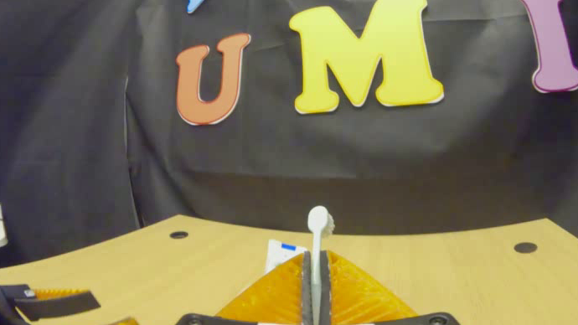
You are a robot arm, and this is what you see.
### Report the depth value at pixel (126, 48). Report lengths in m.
0.899 m

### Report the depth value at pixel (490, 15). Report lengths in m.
0.384 m

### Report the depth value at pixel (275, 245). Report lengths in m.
0.559 m

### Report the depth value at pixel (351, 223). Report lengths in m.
0.653 m

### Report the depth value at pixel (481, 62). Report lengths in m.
0.423 m

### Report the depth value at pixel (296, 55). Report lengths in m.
0.642 m

